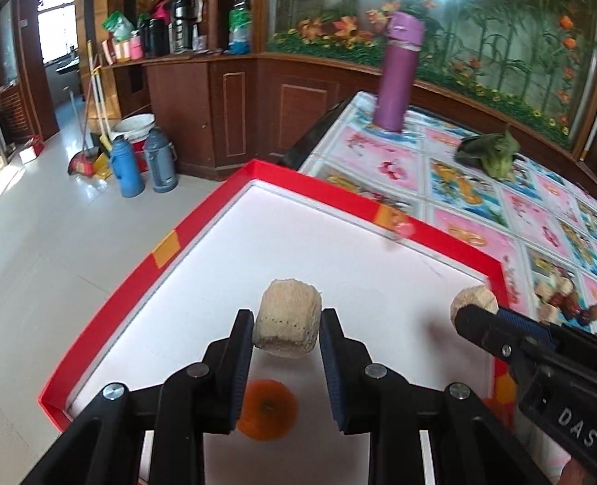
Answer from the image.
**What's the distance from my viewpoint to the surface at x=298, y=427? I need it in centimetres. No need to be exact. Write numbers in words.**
thirteen centimetres

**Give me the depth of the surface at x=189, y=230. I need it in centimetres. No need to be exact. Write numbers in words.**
nineteen centimetres

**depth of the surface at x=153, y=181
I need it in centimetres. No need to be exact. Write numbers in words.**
one hundred forty-one centimetres

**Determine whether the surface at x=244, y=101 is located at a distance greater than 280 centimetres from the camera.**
nope

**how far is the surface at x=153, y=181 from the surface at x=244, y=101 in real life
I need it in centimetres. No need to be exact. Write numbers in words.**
sixty-seven centimetres

